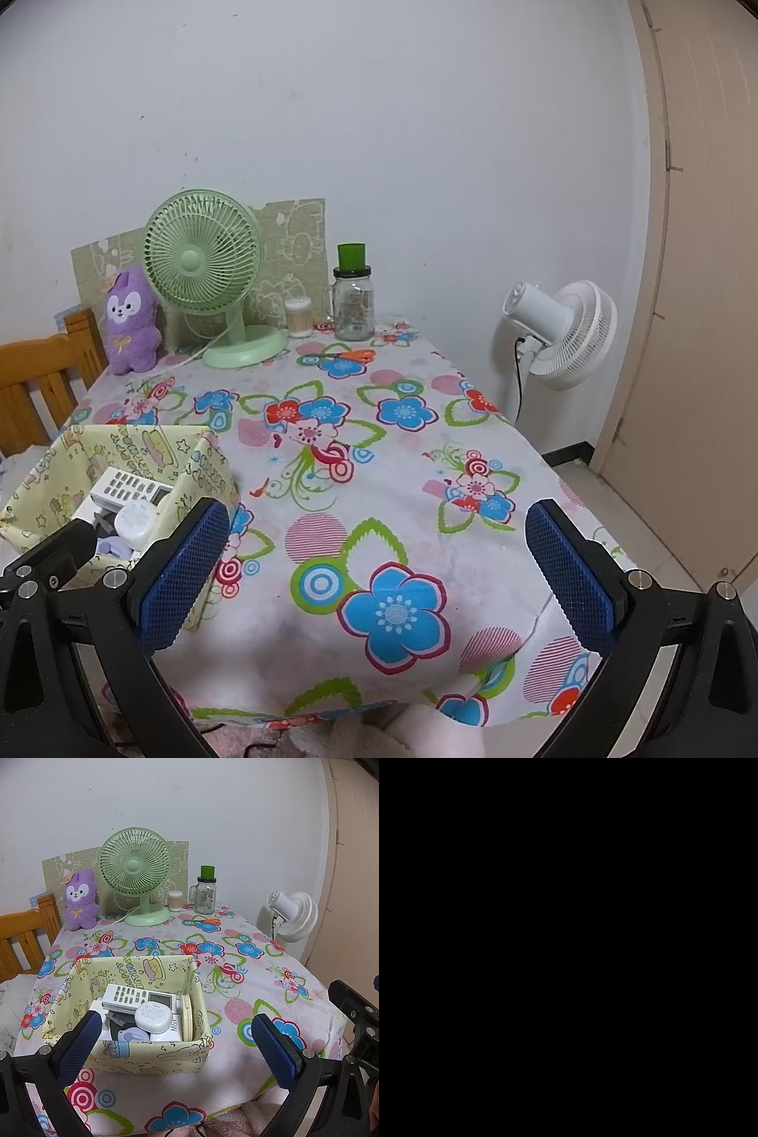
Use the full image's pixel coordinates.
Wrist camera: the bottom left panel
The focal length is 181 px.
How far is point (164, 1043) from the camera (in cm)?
16.1
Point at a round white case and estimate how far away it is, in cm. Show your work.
Pixel: (154, 1015)
Edges: (135, 1011), (171, 1024)
Span in the image = √((171 - 135)² + (1024 - 1011)²) = 38 px
Actual span ≈ 5.2 cm
Distance from the camera = focal length · actual span / span in the image = 181 · 5.2 / 38 = 24.8 cm
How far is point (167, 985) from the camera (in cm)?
30.3
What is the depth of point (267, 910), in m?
0.927
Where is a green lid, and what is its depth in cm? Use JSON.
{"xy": [207, 872], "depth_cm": 58.6}
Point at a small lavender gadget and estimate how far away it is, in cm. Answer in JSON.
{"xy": [132, 1034], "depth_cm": 23.2}
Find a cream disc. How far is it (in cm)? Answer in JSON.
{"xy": [187, 1017], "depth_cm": 21.3}
